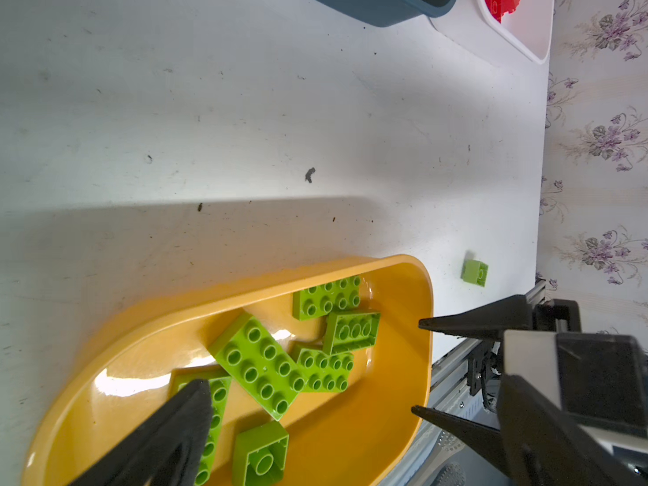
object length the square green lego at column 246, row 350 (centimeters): 7.0
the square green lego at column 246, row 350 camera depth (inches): 7.6
